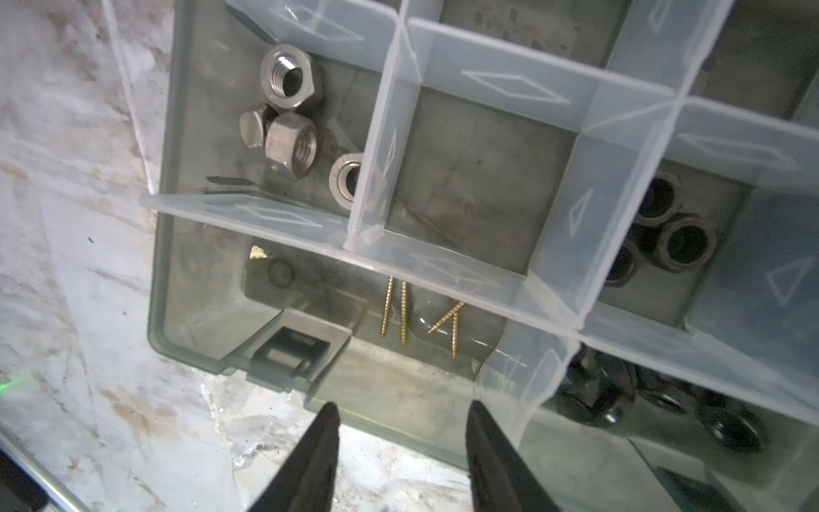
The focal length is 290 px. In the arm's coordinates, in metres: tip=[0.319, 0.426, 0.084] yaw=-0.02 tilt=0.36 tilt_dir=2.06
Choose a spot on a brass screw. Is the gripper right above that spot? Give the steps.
Brass screw: pixel (385, 315)
Spot straight below the gripper: (421, 335)
Offset right in the image ≈ -0.019 m
Offset up in the image ≈ 0.010 m
Image right, in the arm's axes = (cos(yaw), sin(yaw)) = (cos(-0.02), sin(-0.02)) = (1.000, -0.020)
Image up, in the arm's axes = (-sin(yaw), cos(yaw)) = (0.020, 1.000)
Move = offset right × image right + offset up × image up = -0.019 × (1.000, -0.020) + 0.010 × (0.020, 1.000) = (-0.019, 0.010) m
New position = tip + move = (0.319, 0.426) + (-0.019, 0.010) = (0.300, 0.436) m
Length of the move = √((-0.019)² + 0.010²) = 0.021 m
Lined up (within 0.02 m)? 0.021 ≥ 0.02, so no
